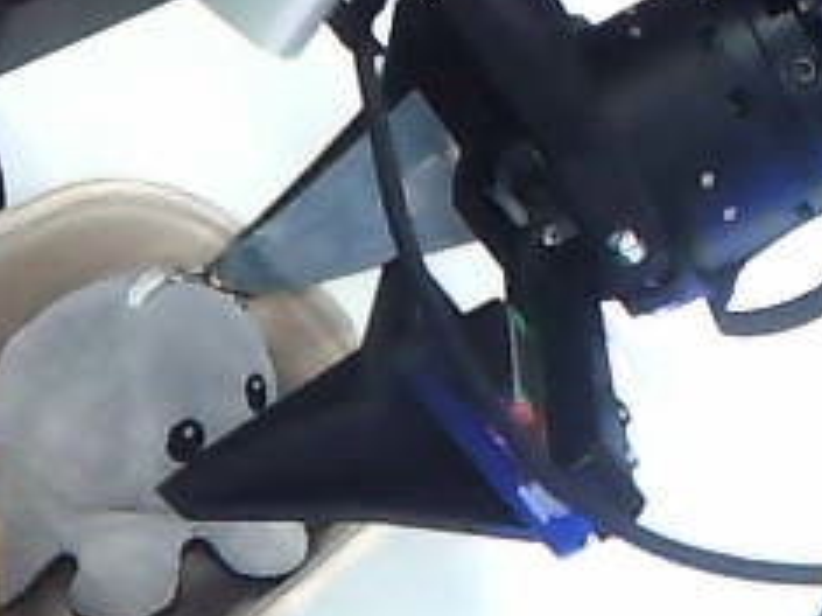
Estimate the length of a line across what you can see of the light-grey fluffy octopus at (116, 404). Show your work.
True size ≈ 7.1 cm
Endpoints: (85, 285), (169, 603)
Size in pixels = √((169 - 85)² + (603 - 285)²) = 329 px
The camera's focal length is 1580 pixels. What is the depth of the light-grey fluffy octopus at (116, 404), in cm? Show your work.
Depth = focal length × true size / size in pixels = 1580 × 7.1 / 329 = 34.1 cm
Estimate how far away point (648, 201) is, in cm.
30.8
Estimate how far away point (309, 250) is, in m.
0.368
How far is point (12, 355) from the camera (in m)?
0.348
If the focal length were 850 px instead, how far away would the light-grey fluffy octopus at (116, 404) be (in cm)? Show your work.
Depth = focal length × true size / size in pixels = 850 × 7.1 / 329 = 18.3 cm
